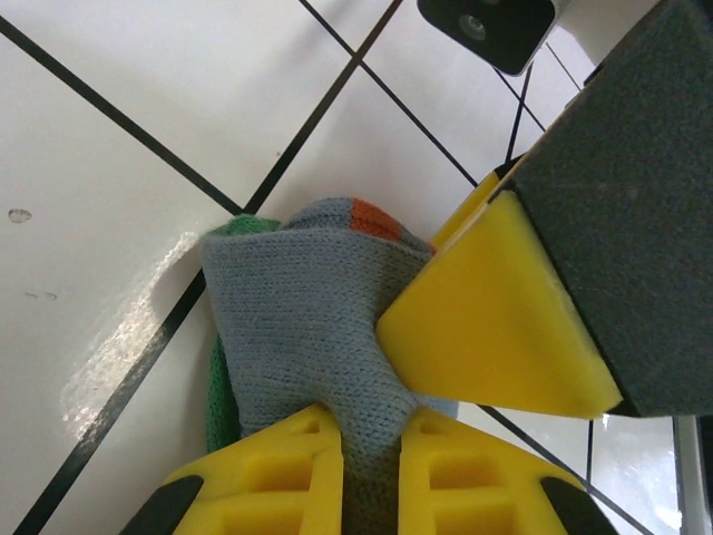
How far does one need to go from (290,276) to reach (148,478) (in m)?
0.059

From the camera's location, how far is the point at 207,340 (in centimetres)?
11.7

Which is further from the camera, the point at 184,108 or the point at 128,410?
the point at 184,108

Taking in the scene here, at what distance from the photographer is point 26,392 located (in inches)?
3.59

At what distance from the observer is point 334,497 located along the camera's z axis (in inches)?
2.44

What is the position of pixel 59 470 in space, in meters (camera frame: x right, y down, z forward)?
(-0.062, 0.042, 0.091)

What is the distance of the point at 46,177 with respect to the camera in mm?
104

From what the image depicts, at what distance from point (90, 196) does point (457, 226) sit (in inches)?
4.28

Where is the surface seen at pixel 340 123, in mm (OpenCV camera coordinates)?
(-6, -58, 172)

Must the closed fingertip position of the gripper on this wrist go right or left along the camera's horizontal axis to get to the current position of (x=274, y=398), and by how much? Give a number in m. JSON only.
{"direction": "left", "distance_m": 0.018}

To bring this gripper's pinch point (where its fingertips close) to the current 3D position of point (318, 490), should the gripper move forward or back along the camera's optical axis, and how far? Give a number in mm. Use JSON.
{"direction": "back", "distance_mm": 33}

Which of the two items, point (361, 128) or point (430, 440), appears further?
point (361, 128)

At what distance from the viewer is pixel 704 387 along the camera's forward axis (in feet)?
0.185

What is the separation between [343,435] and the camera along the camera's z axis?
0.076 metres

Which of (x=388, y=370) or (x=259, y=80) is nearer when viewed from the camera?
(x=388, y=370)

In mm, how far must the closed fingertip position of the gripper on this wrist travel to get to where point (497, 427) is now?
108

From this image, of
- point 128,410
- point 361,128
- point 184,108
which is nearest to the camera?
point 128,410

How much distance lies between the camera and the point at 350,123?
176 mm

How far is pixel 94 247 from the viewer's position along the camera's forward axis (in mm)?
107

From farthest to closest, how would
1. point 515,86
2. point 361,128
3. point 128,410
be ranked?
point 515,86 > point 361,128 > point 128,410

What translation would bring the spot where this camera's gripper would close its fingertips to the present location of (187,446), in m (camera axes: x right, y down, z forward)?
(-0.042, 0.009, 0.014)

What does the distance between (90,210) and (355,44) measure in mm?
136

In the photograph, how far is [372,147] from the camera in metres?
0.180

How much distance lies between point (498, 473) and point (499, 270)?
0.106 ft

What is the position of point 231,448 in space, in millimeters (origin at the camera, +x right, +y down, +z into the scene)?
(-20, 29, 72)

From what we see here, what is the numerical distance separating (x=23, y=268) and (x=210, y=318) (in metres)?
0.043

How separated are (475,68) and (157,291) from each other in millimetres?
223
